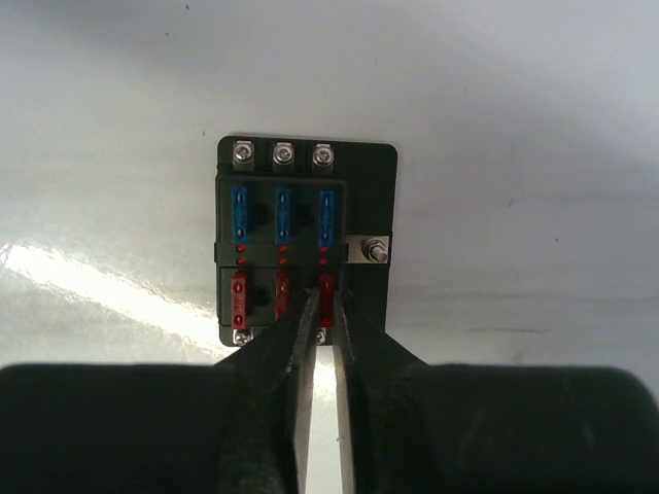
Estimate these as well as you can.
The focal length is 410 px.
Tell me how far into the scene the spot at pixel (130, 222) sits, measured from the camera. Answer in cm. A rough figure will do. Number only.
16
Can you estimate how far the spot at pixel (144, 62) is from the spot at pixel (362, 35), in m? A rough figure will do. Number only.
0.08
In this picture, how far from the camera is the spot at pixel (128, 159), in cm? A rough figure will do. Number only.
15
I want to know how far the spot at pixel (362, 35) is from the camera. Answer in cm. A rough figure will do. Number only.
15
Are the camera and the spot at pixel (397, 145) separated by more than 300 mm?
no
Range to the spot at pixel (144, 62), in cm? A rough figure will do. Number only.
15
